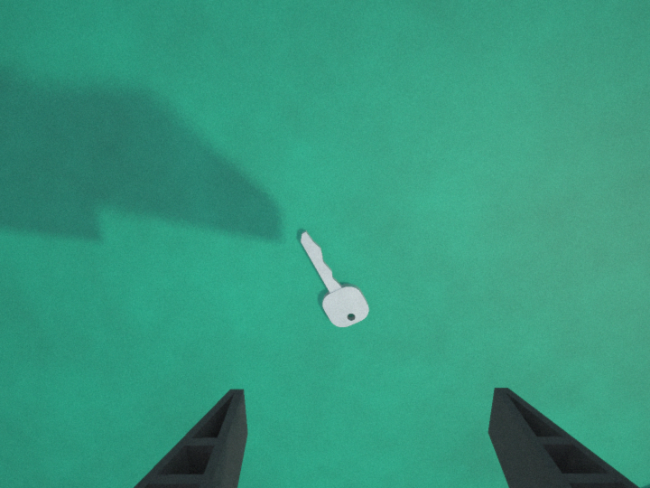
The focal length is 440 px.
The camera is separated from the key at column 337, row 293 by 208 mm.
Of the spot at column 437, row 409 and the spot at column 231, row 87, the one nearer the lens is the spot at column 231, row 87.
As the crow flies, the spot at column 385, row 150 to the key at column 337, row 293 is 69 mm.
The distance separating the spot at column 344, row 33 and the spot at column 311, row 441 is roughly 204 mm.
